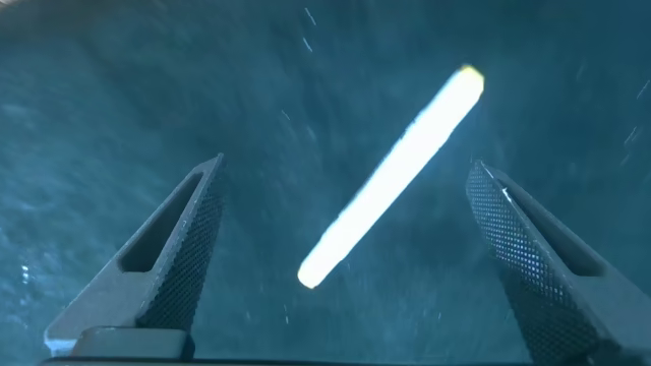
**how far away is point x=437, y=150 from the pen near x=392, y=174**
Roughly 3.0 cm.

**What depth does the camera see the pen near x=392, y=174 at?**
Its depth is about 18.1 cm.

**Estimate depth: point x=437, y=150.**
Point x=437, y=150 sits about 18.5 cm away.

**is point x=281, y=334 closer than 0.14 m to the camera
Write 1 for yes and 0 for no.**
0

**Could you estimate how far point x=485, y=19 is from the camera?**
About 16.2 cm from the camera.

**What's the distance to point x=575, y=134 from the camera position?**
It's 17.8 cm away.

